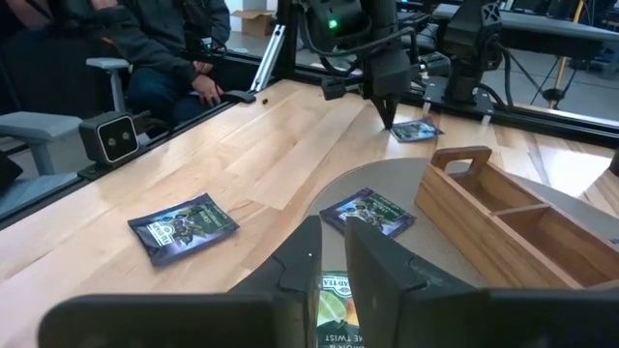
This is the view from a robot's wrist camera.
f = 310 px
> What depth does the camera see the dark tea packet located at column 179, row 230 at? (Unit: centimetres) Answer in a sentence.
In camera coordinates, the dark tea packet located at column 179, row 230 has a depth of 26.9cm.
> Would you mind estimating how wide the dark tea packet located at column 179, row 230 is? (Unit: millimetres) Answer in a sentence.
The true width of the dark tea packet located at column 179, row 230 is 73mm.
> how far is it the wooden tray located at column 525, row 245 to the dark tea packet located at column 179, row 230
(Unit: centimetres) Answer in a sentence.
In the real scene, the wooden tray located at column 525, row 245 and the dark tea packet located at column 179, row 230 are separated by 27.3cm, point to point.
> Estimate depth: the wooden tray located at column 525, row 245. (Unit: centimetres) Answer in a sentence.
From the viewpoint of this photo, the wooden tray located at column 525, row 245 is 22.7cm away.
